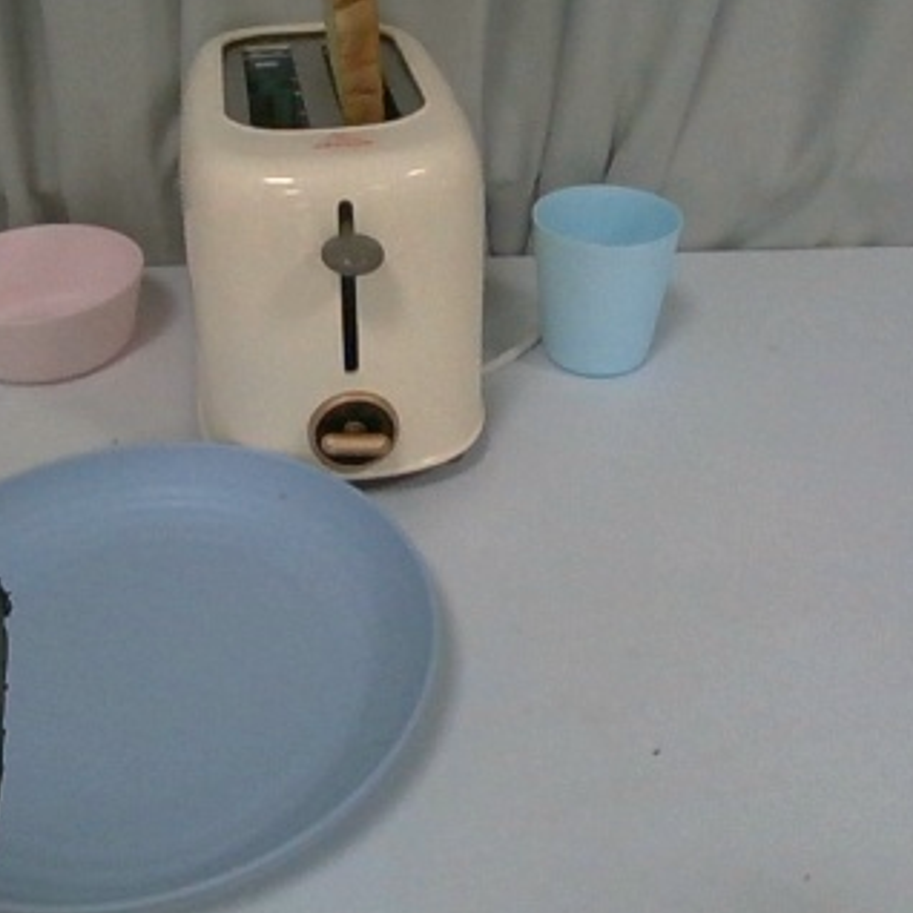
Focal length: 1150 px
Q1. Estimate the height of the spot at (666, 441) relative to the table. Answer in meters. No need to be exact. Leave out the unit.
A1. 0.00

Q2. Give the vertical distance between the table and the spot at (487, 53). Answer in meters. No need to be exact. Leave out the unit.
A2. 0.14

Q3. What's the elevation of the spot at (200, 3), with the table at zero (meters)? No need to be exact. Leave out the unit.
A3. 0.17

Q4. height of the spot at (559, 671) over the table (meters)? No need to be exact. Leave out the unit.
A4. 0.00

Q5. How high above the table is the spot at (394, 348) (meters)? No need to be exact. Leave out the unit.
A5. 0.08

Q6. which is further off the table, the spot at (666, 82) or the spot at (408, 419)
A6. spot at (666, 82)

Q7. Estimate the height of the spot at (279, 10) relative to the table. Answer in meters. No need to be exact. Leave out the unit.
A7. 0.17

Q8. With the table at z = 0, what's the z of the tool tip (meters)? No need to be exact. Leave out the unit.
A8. 0.27

